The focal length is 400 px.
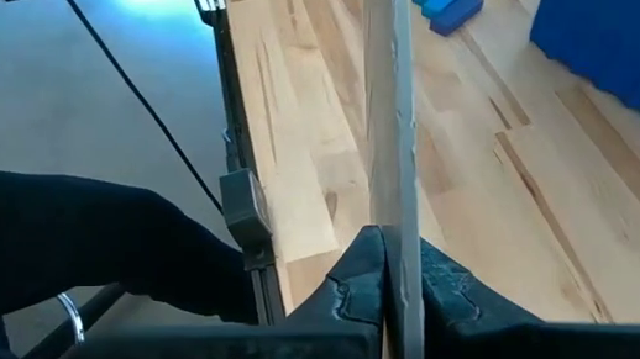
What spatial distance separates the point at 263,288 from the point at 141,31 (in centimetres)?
170.1

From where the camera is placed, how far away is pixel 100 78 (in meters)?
1.58

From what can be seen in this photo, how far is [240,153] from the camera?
39.1 centimetres

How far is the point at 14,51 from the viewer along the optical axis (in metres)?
1.71

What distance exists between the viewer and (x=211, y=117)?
4.620 ft

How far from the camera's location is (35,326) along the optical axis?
1.04m

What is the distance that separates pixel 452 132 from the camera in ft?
1.27

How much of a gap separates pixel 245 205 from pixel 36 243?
1.129ft

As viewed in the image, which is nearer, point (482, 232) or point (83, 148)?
point (482, 232)

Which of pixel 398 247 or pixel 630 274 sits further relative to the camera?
pixel 630 274

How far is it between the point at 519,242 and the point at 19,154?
5.284 ft

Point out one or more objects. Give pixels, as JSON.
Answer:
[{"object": "thin grey strip", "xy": [388, 111]}]

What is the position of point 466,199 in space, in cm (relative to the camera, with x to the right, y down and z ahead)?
(13.0, 1.8, 34.7)

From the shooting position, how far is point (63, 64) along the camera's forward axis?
164.1 centimetres

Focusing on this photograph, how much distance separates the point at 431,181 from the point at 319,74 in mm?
179

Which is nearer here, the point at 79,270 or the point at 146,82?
the point at 79,270

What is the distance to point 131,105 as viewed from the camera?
1490 mm

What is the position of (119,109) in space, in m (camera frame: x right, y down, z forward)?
(-0.723, -0.255, 1.489)
